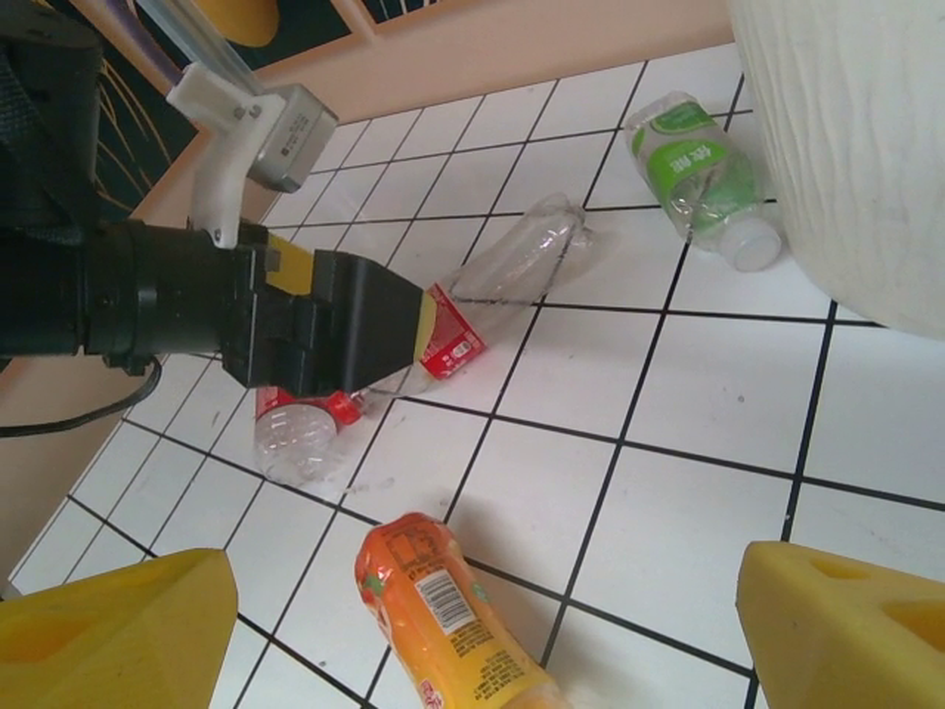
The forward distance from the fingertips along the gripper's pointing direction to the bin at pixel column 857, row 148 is 18.1 centimeters.
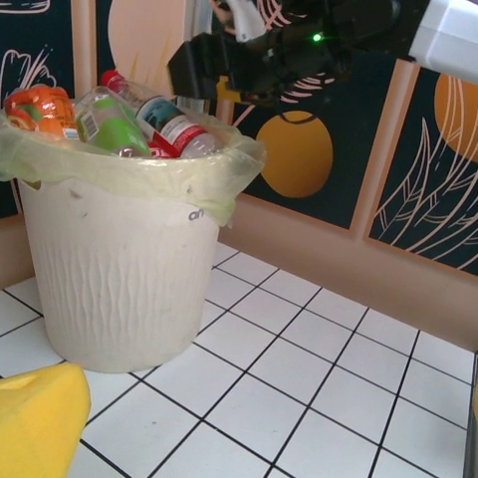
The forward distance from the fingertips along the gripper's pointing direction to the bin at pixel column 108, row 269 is 29.8 centimeters.
